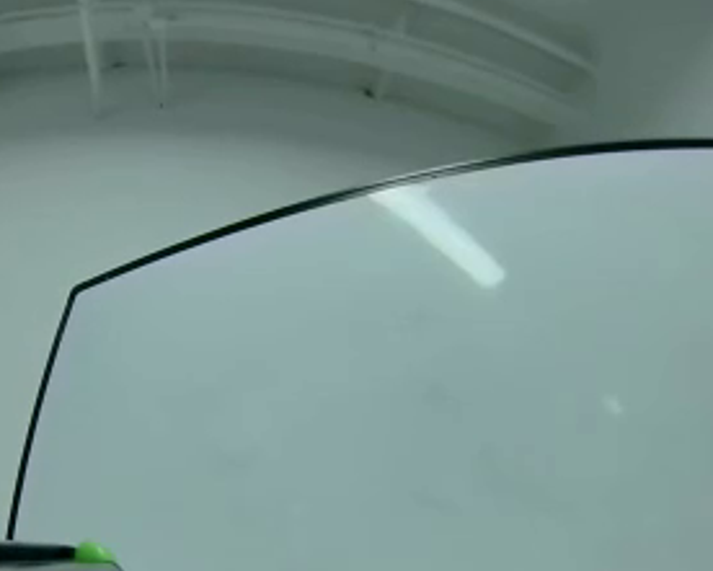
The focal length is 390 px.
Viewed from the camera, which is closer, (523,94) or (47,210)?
(47,210)

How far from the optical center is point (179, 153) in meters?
1.533

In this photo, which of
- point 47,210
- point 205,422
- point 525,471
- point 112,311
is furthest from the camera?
point 47,210

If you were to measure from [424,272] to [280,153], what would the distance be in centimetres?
145.4

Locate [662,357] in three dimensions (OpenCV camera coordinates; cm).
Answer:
(27.6, 4.9, 30.7)

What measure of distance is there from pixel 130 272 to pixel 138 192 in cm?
94.6

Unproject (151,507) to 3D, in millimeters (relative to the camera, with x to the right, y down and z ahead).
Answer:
(-214, 223, 326)

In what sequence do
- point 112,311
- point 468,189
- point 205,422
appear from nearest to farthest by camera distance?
point 205,422
point 468,189
point 112,311

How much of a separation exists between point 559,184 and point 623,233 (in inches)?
3.85

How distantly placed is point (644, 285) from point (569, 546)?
25.9cm

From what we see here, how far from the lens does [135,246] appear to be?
120.6cm

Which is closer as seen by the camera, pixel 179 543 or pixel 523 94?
pixel 179 543

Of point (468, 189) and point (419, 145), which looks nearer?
point (468, 189)

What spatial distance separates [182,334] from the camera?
1.517 feet

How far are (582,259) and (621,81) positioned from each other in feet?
7.345

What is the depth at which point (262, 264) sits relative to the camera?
497 mm

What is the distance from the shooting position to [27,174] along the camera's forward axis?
1262mm

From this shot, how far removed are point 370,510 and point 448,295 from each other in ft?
0.727

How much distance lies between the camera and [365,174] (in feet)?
5.896

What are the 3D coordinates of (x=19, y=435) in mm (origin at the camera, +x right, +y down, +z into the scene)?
(-887, 344, 753)

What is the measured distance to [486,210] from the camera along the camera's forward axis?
1.506ft

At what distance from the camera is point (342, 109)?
6.898 feet

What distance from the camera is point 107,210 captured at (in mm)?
1260
